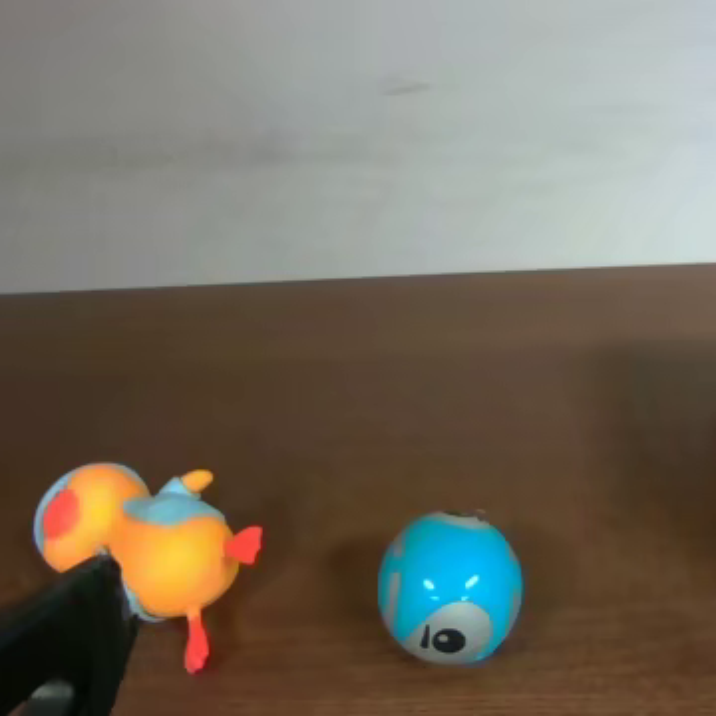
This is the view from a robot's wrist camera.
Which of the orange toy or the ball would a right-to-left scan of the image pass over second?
the orange toy
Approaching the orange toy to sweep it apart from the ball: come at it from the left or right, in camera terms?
right
